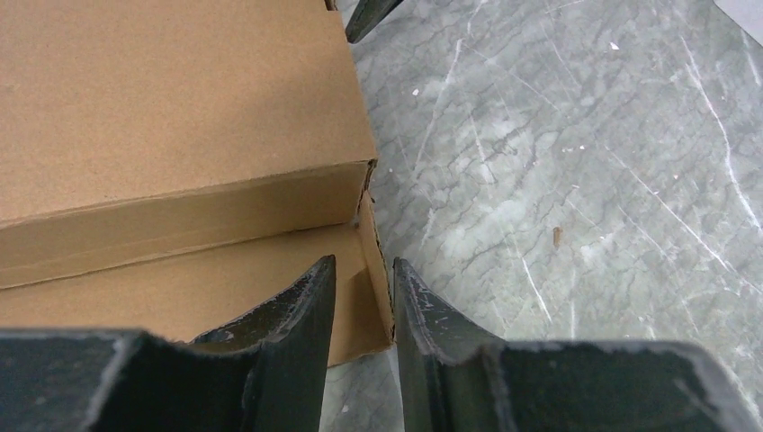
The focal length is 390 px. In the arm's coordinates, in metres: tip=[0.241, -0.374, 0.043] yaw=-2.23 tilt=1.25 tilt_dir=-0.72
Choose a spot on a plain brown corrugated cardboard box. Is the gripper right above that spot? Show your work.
Plain brown corrugated cardboard box: pixel (186, 144)
Where the gripper would land: (358, 275)
Error right in the picture ≈ -0.059 m
Error up in the picture ≈ 0.026 m
Picture right, in the arm's axes = (cos(yaw), sin(yaw)) = (cos(-2.23), sin(-2.23)) = (-0.612, -0.790)
Picture up, in the arm's axes = (-sin(yaw), cos(yaw)) = (0.790, -0.612)
Move = error right × picture right + error up × picture up = -0.059 × (-0.612, -0.790) + 0.026 × (0.790, -0.612) = (0.057, 0.031) m
Target = tip + move = (0.241, -0.374) + (0.057, 0.031) = (0.298, -0.343) m
Length of the move = √(0.057² + 0.031²) = 0.065 m
Lined up (within 0.02 m)? 0.065 ≥ 0.02, so no
